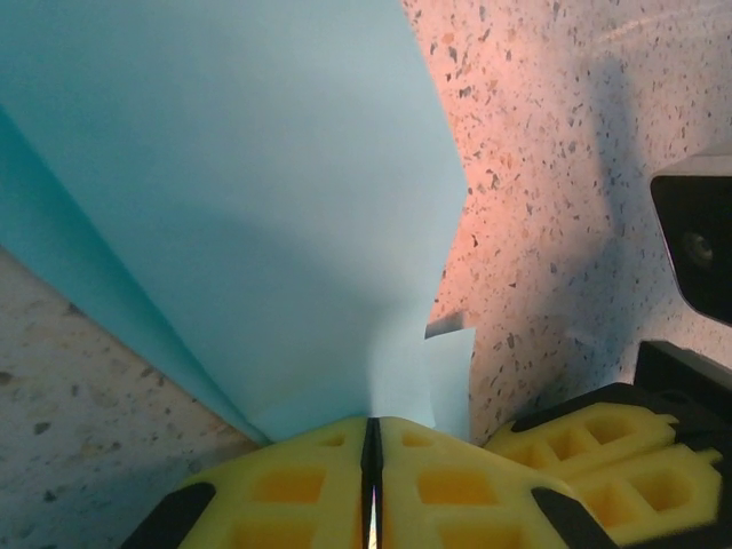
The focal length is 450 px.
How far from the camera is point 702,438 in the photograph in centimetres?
10.2

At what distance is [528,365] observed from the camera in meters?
0.132

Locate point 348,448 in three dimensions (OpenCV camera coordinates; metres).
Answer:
(-0.003, 0.029, 0.073)

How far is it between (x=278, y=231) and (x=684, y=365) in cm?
12.6

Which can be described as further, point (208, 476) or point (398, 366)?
point (398, 366)

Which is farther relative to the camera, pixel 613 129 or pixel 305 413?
pixel 613 129

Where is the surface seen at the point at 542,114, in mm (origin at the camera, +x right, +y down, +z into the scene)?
(46, -41, 115)

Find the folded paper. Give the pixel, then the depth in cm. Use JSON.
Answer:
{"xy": [229, 207], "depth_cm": 6.7}

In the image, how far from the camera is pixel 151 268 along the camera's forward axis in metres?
0.062

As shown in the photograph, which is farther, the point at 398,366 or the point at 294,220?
the point at 398,366

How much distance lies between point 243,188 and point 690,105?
0.623 ft

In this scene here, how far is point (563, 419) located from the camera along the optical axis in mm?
123

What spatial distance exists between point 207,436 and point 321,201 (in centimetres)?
4.4

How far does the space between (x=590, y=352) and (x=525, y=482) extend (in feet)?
0.360

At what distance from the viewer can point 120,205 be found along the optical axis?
0.059 m

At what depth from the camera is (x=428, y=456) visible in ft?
0.231

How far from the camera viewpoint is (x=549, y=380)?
0.141 meters

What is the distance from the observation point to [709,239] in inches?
4.19
